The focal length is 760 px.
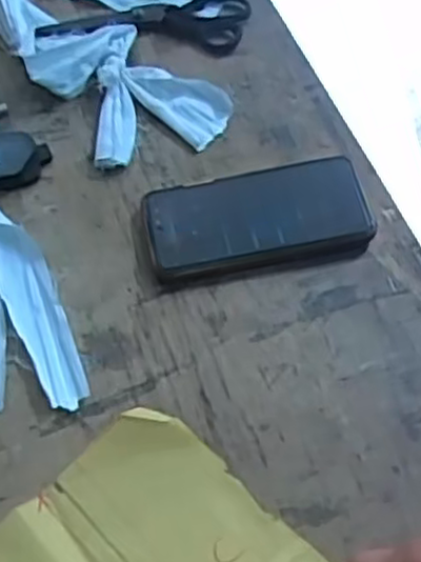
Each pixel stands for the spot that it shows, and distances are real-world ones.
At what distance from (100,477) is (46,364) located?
0.291 ft

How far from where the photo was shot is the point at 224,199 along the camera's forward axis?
582mm

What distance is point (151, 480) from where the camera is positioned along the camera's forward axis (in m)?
0.480

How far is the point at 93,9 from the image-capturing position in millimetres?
720

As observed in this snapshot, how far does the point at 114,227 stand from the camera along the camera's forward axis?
1.932ft

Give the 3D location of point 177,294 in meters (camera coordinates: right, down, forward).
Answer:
(-0.024, 0.009, 0.555)

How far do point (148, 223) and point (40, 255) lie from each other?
8.4 centimetres

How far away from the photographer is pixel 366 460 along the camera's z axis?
486 mm

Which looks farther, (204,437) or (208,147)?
(208,147)

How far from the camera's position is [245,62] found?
0.671 m

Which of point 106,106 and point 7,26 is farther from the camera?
point 7,26

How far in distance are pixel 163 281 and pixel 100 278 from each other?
47 mm

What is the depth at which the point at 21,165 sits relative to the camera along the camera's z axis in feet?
2.025

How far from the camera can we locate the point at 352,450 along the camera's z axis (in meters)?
0.489

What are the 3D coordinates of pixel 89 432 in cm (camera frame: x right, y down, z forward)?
(-7.8, 9.8, 50.5)

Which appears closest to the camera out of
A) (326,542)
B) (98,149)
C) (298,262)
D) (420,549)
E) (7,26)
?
(420,549)

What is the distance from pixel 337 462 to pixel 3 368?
23.0 centimetres

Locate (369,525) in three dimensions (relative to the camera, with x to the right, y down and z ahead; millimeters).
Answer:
(96, 146, 463)

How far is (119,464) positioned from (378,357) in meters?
0.186

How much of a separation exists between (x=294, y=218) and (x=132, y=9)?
0.284 meters

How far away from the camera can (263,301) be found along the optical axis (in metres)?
0.548

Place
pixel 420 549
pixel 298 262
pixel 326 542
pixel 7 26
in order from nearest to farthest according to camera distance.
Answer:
pixel 420 549 < pixel 326 542 < pixel 298 262 < pixel 7 26
